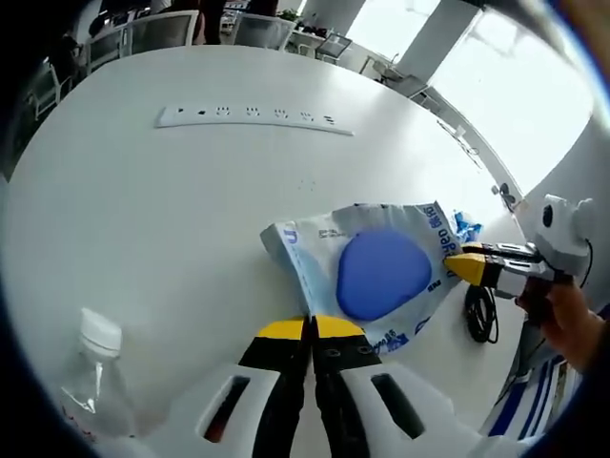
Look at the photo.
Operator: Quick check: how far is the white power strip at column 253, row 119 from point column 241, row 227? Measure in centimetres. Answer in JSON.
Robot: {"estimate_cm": 16.3}
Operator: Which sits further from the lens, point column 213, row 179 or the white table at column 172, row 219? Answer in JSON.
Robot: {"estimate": "point column 213, row 179"}
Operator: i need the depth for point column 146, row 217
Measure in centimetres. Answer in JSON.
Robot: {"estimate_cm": 12.2}
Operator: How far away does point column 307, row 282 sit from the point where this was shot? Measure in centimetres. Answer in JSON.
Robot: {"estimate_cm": 12.8}
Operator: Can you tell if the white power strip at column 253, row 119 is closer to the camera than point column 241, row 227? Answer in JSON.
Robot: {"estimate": false}
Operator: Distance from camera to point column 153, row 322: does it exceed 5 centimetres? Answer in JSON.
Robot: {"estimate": true}
